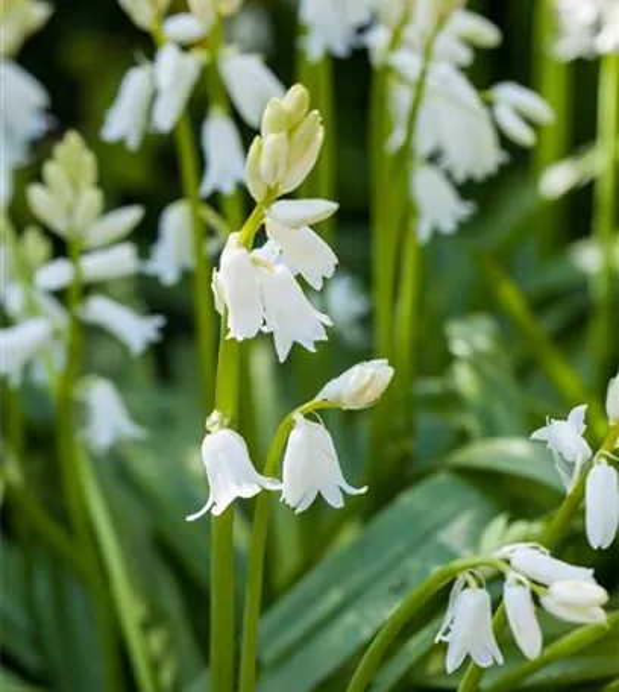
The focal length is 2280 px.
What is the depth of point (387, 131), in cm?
52.8
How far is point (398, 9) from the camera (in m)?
0.49
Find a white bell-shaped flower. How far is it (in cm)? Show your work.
Position in the image: (238, 290)
Opposite edges: (231, 234), (246, 337)
Size in the image = √((246 - 231)² + (337 - 234)²) = 104 px
Real size ≈ 1.7 cm
Depth = focal length · real size / size in the image = 2280 · 1.7 / 104 = 37.3 cm
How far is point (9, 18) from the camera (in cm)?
50.8
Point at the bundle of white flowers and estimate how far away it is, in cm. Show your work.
Position in the image: (84, 269)
Opposite edges: (69, 132), (96, 451)
Size in the image = √((96 - 69)² + (451 - 132)²) = 320 px
Real size ≈ 7.2 cm
Depth = focal length · real size / size in the image = 2280 · 7.2 / 320 = 51.3 cm
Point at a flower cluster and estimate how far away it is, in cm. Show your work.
Position in the image: (285, 231)
Opposite edges: (279, 358), (295, 85)
Size in the image = √((295 - 279)² + (358 - 85)²) = 273 px
Real size ≈ 4.6 cm
Depth = focal length · real size / size in the image = 2280 · 4.6 / 273 = 38.4 cm
